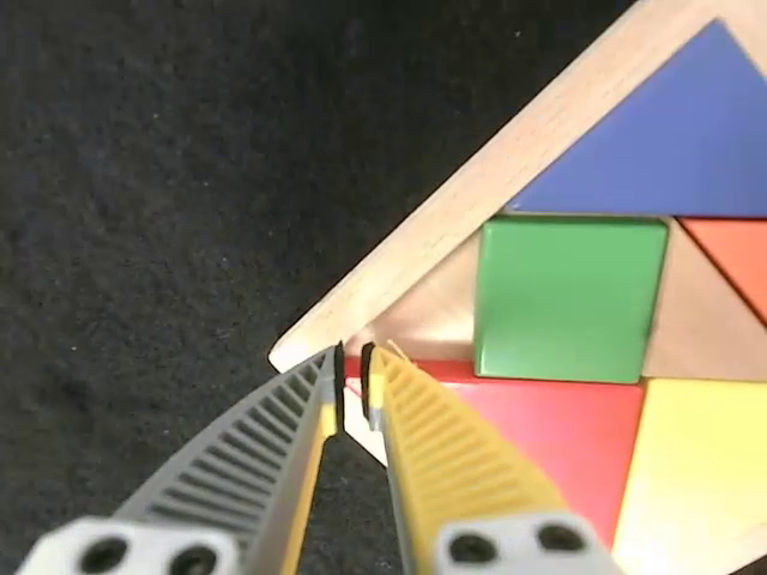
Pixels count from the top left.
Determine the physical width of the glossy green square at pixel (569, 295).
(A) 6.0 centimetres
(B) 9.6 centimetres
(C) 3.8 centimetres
(C)
